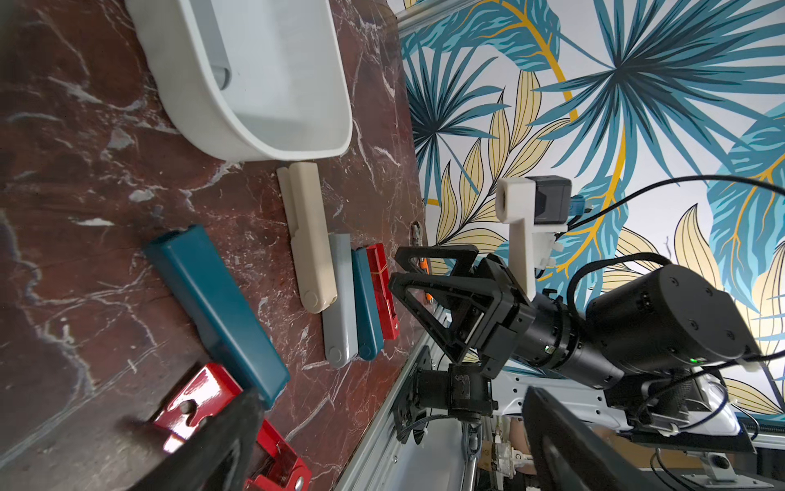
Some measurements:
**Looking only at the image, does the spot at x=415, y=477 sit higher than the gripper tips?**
no

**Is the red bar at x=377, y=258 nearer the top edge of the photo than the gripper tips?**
yes

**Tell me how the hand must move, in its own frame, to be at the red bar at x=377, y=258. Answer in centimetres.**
left: 2.0 / down: 11.5 / forward: 29.6

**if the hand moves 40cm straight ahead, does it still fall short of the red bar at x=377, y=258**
no

